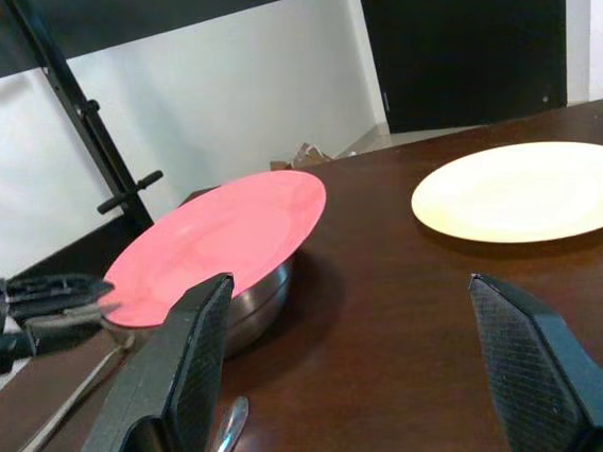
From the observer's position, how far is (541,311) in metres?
0.083

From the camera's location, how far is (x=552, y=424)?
71 mm

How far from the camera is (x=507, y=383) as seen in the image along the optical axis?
0.087 meters

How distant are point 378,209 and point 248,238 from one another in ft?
0.583

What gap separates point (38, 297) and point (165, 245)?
13.0cm

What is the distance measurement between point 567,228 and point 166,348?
0.352 metres

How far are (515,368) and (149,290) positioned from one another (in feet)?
1.099

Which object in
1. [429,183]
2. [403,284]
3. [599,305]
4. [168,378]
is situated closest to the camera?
[168,378]

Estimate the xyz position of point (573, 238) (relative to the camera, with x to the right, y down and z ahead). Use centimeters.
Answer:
(21.7, 1.0, 33.7)

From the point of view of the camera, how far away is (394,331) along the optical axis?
31.4cm

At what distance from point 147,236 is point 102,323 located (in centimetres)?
12.5

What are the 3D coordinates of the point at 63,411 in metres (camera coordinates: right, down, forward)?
(-0.194, 0.151, 0.346)

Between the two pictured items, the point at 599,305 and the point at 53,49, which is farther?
the point at 53,49

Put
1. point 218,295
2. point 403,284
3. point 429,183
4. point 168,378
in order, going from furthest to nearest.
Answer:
point 429,183 > point 403,284 > point 218,295 > point 168,378

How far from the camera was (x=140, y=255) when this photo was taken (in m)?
0.401

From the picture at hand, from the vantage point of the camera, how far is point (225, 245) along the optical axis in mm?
396

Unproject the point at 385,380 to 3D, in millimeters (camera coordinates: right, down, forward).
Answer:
(55, 101, 278)

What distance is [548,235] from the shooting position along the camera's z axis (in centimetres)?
33.5

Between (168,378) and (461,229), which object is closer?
(168,378)

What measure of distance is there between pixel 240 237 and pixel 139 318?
121 mm

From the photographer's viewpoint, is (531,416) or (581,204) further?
(581,204)

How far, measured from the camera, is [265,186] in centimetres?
43.6

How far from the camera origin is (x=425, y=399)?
255mm
